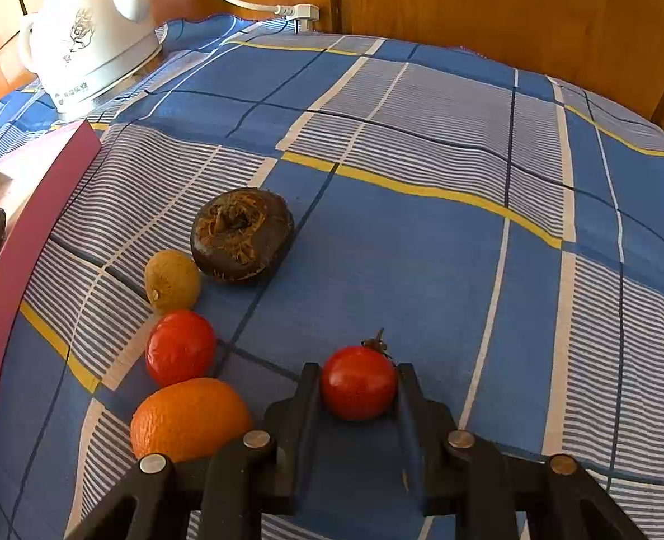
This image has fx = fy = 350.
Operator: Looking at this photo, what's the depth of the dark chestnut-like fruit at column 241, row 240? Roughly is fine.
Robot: 14 cm
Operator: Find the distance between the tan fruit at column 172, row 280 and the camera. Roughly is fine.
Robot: 13 cm
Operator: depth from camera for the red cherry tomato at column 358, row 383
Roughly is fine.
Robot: 10 cm
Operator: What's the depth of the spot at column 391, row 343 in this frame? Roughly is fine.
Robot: 13 cm
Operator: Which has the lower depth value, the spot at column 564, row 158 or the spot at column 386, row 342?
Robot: the spot at column 386, row 342
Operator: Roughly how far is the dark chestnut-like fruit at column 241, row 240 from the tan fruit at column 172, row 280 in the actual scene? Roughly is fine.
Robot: 3 cm
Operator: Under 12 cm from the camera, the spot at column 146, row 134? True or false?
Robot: false
